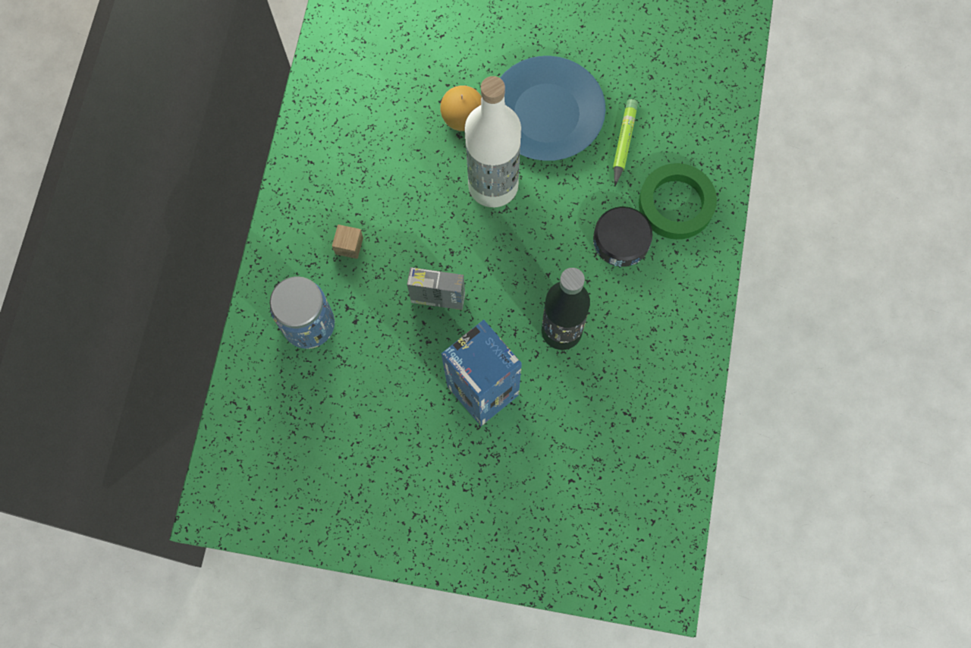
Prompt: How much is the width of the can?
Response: 0.08 metres

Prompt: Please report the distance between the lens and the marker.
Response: 1.67 metres

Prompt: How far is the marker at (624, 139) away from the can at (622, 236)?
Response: 0.17 metres

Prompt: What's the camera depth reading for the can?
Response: 1.61 metres

